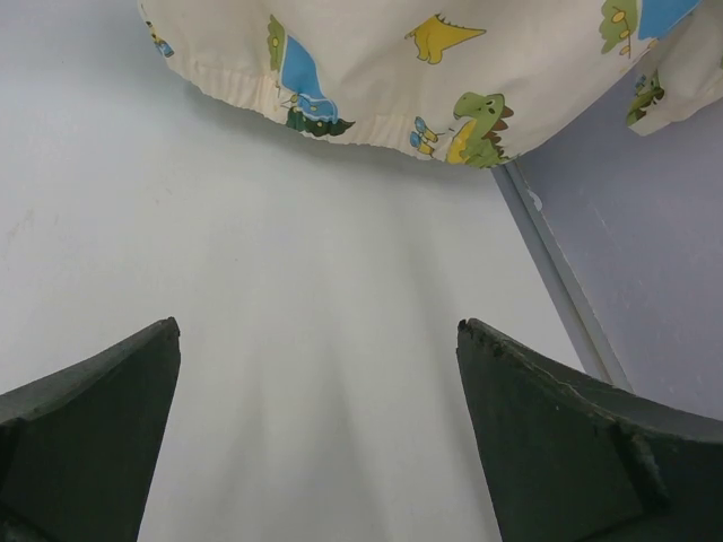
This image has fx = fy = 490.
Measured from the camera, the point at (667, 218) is 36 cm away.
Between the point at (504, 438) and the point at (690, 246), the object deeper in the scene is the point at (690, 246).
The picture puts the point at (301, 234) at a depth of 31 cm.
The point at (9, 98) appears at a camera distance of 30 cm.
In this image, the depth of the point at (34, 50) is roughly 34 cm.
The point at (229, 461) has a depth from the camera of 21 cm.
